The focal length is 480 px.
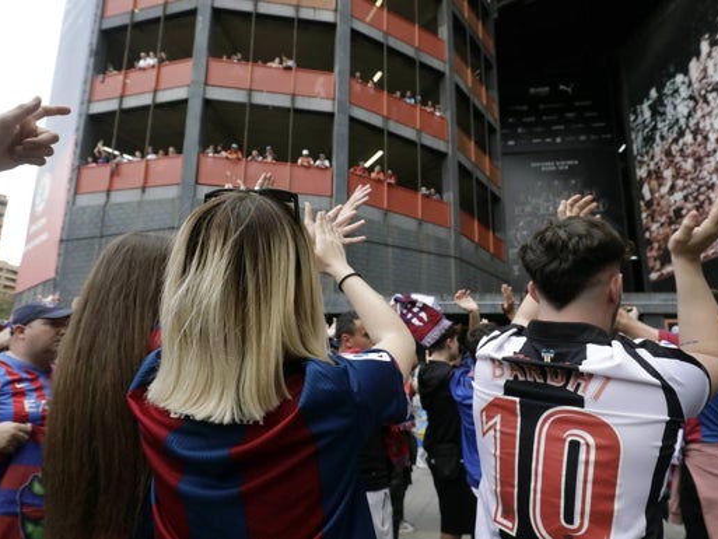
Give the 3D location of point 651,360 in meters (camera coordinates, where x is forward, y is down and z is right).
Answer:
(1.50, 0.29, 0.94)

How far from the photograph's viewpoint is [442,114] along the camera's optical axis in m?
19.2

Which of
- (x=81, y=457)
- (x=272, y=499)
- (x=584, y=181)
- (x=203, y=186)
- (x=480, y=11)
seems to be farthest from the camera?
(x=584, y=181)

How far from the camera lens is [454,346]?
4.91 meters

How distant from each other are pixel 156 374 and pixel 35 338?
1.79 metres

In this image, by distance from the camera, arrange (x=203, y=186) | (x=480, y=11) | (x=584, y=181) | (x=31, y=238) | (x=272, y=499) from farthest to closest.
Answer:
(x=584, y=181) > (x=480, y=11) > (x=31, y=238) > (x=203, y=186) > (x=272, y=499)

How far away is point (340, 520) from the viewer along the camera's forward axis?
1.26 meters

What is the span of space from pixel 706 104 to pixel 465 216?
12.8 m

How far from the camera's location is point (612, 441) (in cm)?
151

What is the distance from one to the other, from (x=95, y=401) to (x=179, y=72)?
679 inches

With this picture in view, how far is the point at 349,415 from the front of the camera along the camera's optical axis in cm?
125

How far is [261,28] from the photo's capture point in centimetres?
1759

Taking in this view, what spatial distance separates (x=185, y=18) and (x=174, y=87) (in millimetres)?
2953

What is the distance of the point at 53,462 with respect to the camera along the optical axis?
4.80ft

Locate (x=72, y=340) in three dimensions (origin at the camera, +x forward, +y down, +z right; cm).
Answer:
(161, 23, -93)

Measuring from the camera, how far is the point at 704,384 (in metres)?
1.49

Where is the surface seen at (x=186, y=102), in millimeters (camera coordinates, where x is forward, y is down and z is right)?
(16324, -5559, -5721)

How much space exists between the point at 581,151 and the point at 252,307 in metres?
33.1

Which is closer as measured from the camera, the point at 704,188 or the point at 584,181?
the point at 704,188

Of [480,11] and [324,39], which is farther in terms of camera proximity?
[480,11]

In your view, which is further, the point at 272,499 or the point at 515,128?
the point at 515,128

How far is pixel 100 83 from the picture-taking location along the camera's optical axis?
55.9 feet

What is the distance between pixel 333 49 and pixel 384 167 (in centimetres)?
498
